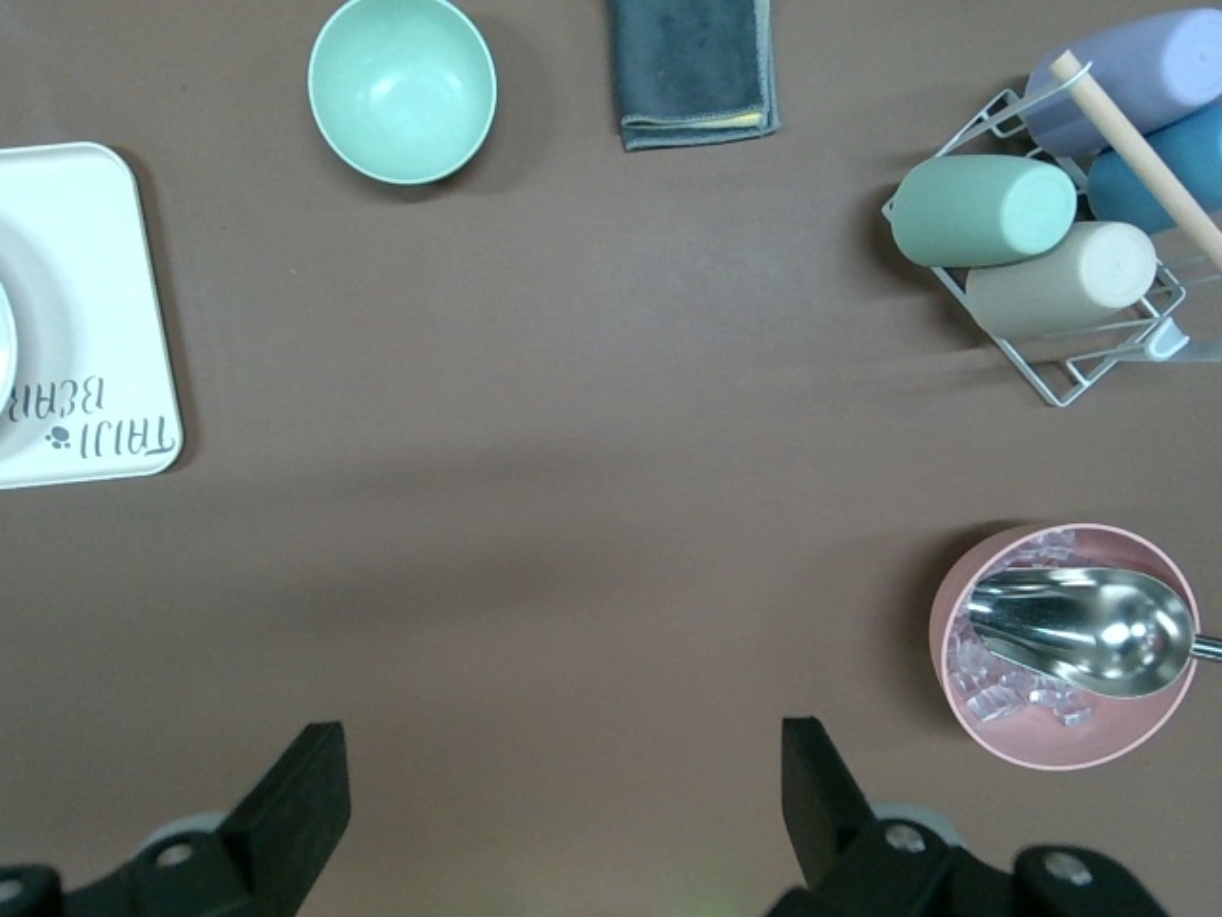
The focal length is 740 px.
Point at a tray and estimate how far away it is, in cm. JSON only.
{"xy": [90, 405], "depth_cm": 61.3}
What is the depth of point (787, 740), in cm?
14.7
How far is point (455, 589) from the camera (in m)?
0.640
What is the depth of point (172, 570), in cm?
63.6
